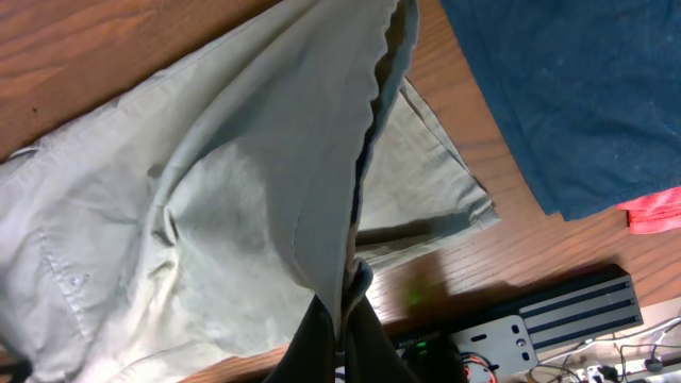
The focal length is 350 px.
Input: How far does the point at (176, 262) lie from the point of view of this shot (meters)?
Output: 0.37 m
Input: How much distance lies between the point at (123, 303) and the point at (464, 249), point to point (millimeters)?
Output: 377 mm
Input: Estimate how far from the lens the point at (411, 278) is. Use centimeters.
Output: 35 cm
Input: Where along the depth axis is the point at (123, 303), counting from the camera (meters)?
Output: 0.39 m
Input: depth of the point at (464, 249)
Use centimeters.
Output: 34 cm
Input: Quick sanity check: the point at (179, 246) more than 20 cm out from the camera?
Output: yes
